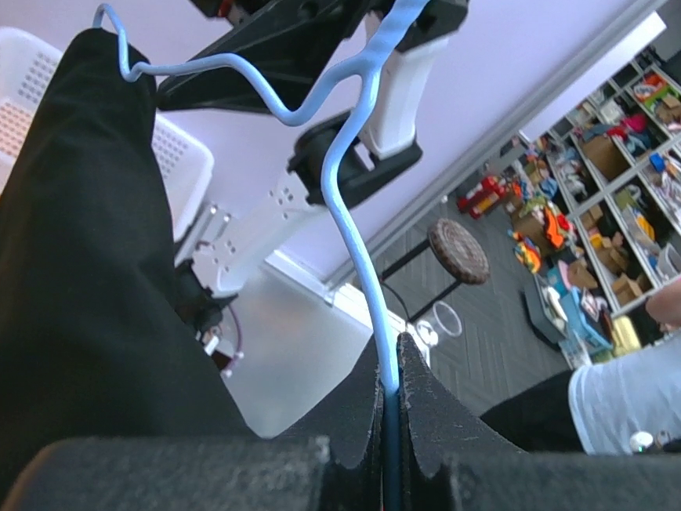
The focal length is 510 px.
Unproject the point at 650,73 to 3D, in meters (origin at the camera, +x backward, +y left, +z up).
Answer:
(-4.675, -3.034, 1.794)

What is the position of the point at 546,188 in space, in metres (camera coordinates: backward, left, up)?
(-5.104, -2.150, 0.701)

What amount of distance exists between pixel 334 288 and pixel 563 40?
639mm

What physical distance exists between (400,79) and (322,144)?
140 mm

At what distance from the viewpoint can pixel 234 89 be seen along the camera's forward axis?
263 millimetres

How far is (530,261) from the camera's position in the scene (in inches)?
179.23

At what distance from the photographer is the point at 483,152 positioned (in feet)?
2.81

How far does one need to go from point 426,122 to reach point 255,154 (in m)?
0.31

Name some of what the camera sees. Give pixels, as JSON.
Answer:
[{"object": "trousers", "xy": [63, 291]}, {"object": "wire", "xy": [331, 173]}]

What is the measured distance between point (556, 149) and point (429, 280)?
3.16 meters

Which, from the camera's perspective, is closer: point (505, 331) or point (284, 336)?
point (284, 336)

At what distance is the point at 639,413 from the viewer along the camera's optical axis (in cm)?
101.7

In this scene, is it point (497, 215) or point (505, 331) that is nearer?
point (505, 331)

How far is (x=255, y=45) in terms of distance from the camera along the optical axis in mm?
251

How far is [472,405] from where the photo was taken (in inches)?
104.45

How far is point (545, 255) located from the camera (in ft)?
15.90

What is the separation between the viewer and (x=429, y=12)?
365 millimetres

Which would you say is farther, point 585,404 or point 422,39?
point 585,404
